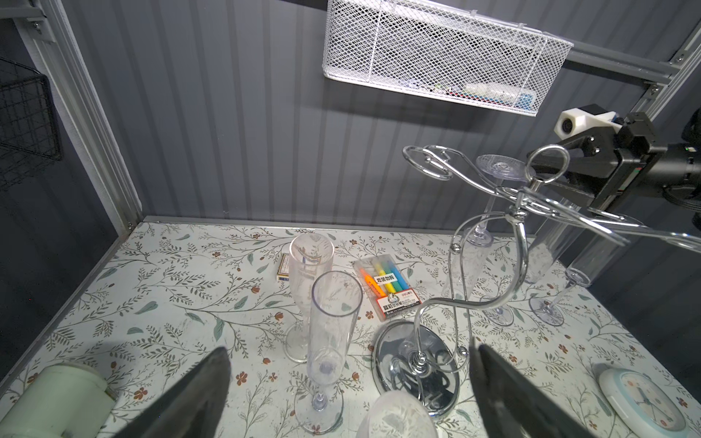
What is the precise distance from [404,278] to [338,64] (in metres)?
0.41

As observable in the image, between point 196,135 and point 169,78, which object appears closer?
point 169,78

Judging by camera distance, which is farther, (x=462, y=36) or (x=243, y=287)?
(x=243, y=287)

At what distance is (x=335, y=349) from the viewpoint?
234mm

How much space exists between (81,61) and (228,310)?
0.47 m

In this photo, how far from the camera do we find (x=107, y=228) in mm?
541

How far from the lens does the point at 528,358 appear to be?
0.47 m

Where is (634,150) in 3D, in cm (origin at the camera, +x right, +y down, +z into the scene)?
(31.0, -7.1, 26.8)

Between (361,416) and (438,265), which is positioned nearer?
(361,416)

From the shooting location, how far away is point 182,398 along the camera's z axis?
69mm

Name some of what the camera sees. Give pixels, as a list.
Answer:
- chrome wine glass rack (417, 364)

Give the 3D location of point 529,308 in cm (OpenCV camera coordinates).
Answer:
(41.1, 19.0, 56.3)

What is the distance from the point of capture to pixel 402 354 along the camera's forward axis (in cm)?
41.6

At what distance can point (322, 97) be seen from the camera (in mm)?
505

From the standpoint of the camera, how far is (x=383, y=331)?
44.9 centimetres

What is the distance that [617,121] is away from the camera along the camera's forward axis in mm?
317

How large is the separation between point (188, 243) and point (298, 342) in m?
0.33

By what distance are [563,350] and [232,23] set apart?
847mm
